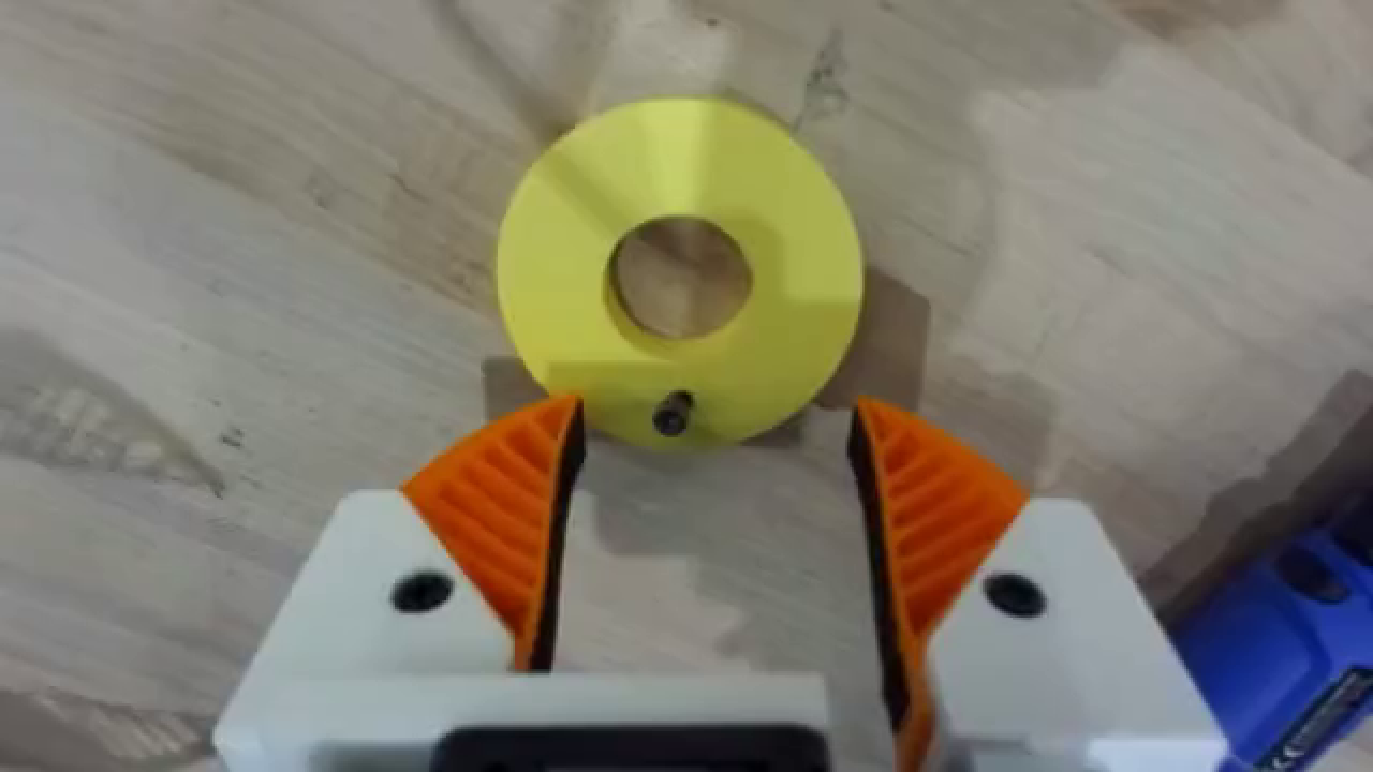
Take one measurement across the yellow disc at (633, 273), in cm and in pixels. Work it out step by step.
Real size ≈ 8.8 cm
Opposite edges: (498, 273), (861, 273)
Size in pixels = 861 - 498 = 363 px
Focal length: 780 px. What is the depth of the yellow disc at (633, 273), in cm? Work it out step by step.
Distance from the camera = focal length · real size / size in pixels = 780 · 8.8 / 363 = 18.9 cm
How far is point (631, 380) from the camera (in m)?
0.203
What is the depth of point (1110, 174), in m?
0.194
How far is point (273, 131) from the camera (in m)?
0.193
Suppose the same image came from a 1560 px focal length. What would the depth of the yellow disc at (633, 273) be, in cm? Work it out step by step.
Distance from the camera = focal length · real size / size in pixels = 1560 · 8.8 / 363 = 37.8 cm
